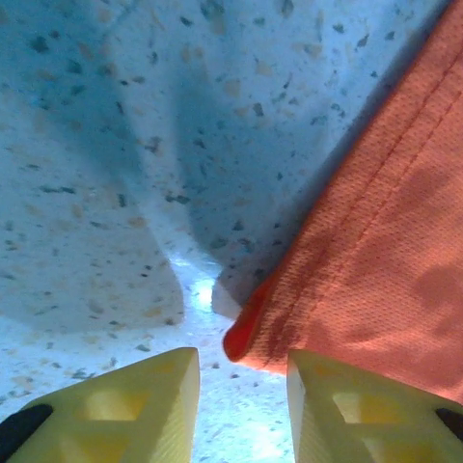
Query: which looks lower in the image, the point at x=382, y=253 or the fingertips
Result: The fingertips are lower in the image.
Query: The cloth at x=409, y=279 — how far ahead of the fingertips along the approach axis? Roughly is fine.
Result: Estimated 2 centimeters.
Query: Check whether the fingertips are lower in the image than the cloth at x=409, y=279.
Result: Yes.
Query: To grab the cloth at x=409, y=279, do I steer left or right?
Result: That's right.
